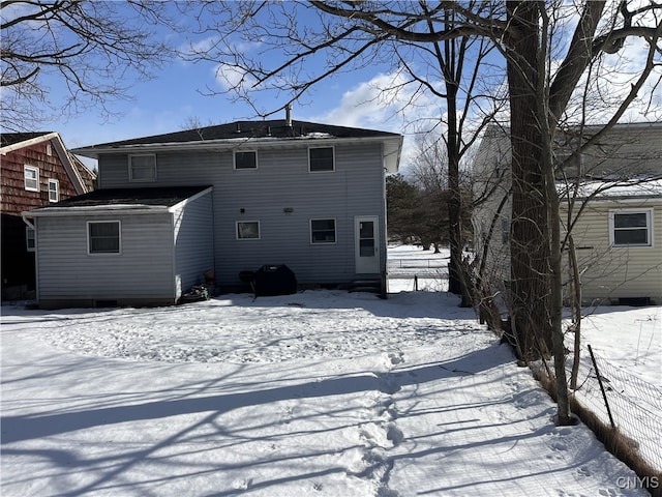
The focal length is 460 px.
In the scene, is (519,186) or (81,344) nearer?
(519,186)

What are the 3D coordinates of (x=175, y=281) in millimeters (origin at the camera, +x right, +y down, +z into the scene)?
(-4500, 942, 13359)

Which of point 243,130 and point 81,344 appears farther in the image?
point 243,130

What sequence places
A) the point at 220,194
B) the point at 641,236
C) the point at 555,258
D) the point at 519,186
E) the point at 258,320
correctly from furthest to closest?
the point at 220,194
the point at 641,236
the point at 258,320
the point at 519,186
the point at 555,258

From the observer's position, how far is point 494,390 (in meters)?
5.40

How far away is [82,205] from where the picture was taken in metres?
13.7

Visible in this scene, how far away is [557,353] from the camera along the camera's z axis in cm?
439

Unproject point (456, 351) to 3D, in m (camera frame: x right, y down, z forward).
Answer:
(1.96, 1.60, 7.20)

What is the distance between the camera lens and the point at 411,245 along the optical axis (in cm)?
5616

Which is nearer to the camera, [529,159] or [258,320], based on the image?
[529,159]

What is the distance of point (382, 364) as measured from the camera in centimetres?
654

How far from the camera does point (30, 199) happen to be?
18734mm

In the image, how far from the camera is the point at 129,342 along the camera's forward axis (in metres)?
8.34

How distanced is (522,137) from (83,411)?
6428mm

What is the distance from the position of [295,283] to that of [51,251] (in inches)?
291

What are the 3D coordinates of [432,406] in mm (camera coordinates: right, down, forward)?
(1093, 1692, 4957)

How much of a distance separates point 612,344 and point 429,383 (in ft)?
16.8

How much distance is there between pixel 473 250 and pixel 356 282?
5440 millimetres

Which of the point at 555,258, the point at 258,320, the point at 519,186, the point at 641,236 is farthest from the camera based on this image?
the point at 641,236

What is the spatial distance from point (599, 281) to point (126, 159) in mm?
16161

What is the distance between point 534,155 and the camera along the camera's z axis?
649cm

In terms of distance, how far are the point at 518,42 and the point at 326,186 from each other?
33.3 feet

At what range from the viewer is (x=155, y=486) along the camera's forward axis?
331 cm
